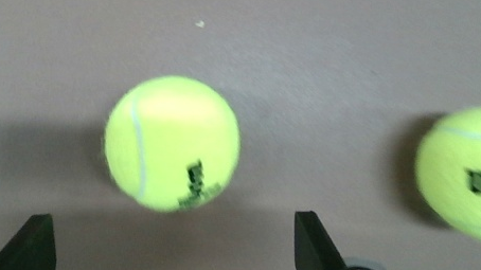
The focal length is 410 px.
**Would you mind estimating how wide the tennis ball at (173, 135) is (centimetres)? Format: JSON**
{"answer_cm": 6.4}

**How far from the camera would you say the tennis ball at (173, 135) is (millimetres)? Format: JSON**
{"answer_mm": 187}

